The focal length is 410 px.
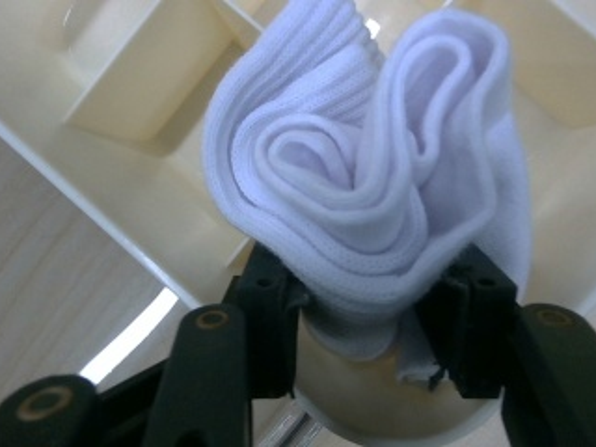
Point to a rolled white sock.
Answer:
(369, 187)

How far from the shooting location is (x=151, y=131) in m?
0.163

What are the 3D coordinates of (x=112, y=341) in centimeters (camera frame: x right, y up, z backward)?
(-7.8, -5.0, -17.6)

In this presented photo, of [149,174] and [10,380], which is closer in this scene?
[149,174]

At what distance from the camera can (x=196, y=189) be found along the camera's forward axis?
6.45 inches

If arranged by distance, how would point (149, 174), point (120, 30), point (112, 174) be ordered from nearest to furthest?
point (112, 174)
point (149, 174)
point (120, 30)

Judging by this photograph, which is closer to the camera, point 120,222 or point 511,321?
point 511,321

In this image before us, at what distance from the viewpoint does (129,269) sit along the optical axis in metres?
0.174

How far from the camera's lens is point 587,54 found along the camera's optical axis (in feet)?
0.360

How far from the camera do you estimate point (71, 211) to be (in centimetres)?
17.6

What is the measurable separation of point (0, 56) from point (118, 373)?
125 mm

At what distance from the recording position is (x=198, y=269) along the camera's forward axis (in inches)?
4.17

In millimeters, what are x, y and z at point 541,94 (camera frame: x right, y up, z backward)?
(89, 48, -142)

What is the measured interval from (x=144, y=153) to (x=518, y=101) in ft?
0.476

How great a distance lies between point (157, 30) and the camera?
124 millimetres

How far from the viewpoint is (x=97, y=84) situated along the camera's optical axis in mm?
122

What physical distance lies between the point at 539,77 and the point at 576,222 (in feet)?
0.197

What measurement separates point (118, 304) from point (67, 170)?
9.3cm
